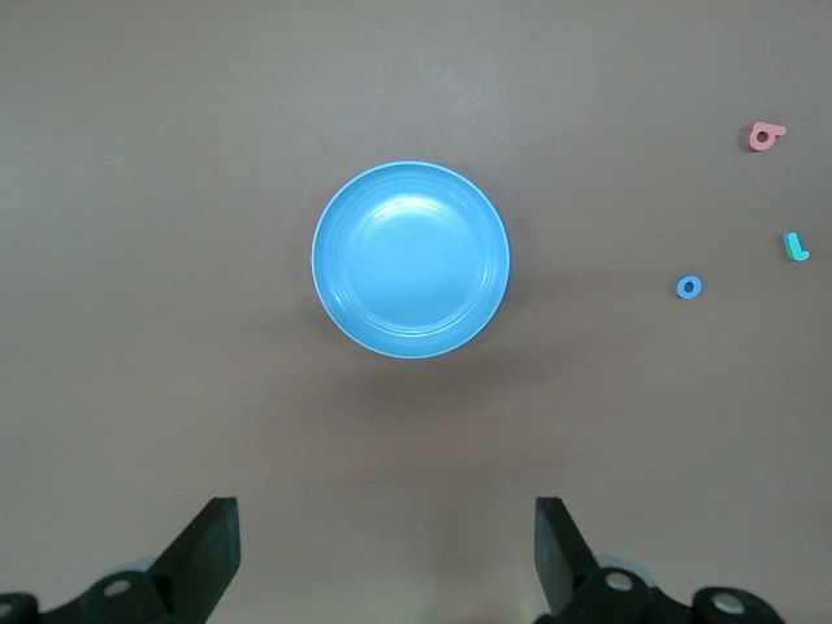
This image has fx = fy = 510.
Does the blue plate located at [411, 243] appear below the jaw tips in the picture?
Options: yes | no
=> no
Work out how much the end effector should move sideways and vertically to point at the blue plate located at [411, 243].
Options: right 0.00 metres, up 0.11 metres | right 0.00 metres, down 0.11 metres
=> right 0.00 metres, up 0.11 metres
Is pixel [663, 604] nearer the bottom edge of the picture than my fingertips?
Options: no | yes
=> yes
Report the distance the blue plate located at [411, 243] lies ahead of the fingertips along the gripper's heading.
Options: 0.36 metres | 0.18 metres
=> 0.36 metres
